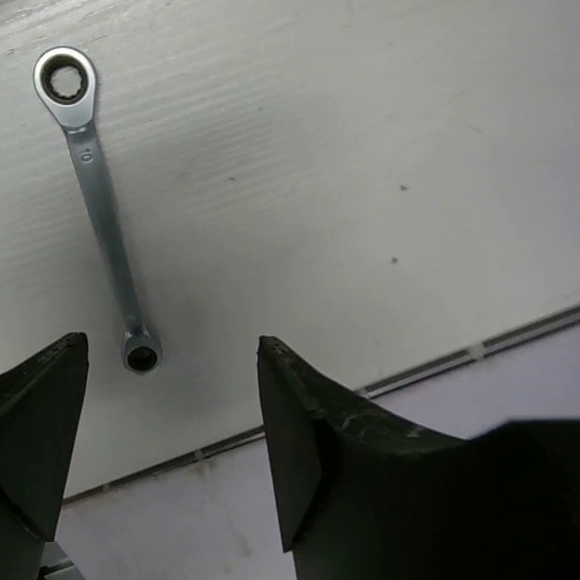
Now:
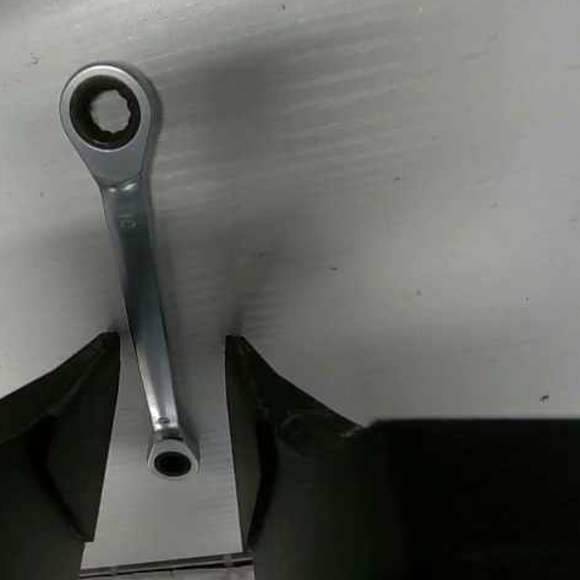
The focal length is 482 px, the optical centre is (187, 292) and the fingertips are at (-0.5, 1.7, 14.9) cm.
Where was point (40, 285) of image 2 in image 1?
[25, 221]
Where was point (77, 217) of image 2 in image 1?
[50, 162]
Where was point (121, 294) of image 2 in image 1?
[87, 217]
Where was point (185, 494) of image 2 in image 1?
[155, 390]
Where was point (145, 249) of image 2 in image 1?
[102, 177]
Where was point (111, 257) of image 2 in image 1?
[78, 189]
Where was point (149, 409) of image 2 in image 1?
[119, 313]
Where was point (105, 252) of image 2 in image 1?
[73, 187]
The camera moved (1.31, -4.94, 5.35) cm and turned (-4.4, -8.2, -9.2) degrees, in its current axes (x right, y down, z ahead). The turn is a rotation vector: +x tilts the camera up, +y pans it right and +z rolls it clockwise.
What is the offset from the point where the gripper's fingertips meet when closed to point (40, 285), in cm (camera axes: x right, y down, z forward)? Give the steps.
Same point in image 1: (25, 221)
Lens distortion: small
With the camera's turn undone = (25, 221) rotated by (4.4, 8.2, 9.2) degrees = (112, 167)
Shift in y = 167 - 285 = -118 px
Pixels from centre = 167 - 292 = -125 px
Depth = (focal length * move down - pixels from centre * move ahead) / shift = (482 * (-4.94) - (-125) * 5.35) / (-118) = (-2381.08 - (-668.75)) / (-118) = -1712.33 / (-118) = 14.5 cm
Right of the camera = (x - centre x) * depth / focal length = (40 - 187) * 14.5 / 482 = -4.4 cm
Down from the camera = (y - centre y) * depth / focal length = (285 - 292) * 14.5 / 482 = -0.2 cm
From the fingertips = (right, down, depth) - fingertips = (-4.4, -0.2, 14.5) - (-0.5, 1.7, 14.9) = (-3.9, -1.9, -0.4) cm
Would the fingertips close on that exact spot? maybe
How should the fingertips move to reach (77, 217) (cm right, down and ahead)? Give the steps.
Same point in image 1: (50, 162)
Lens distortion: small
With the camera's turn undone = (50, 162) rotated by (4.4, 8.2, 9.2) degrees = (145, 111)
Shift in y = 111 - 217 = -106 px
Pixels from centre = 111 - 292 = -181 px
Depth = (focal length * move down - pixels from centre * move ahead) / shift = (482 * (-4.94) - (-181) * 5.35) / (-106) = (-2381.08 - (-968.35)) / (-106) = -1412.73 / (-106) = 13.3 cm
Right of the camera = (x - centre x) * depth / focal length = (77 - 187) * 13.3 / 482 = -3.0 cm
Down from the camera = (y - centre y) * depth / focal length = (217 - 292) * 13.3 / 482 = -2.1 cm
From the fingertips = (right, down, depth) - fingertips = (-3.0, -2.1, 13.3) - (-0.5, 1.7, 14.9) = (-2.5, -3.8, -1.6) cm
Would the fingertips close on that exact spot? no
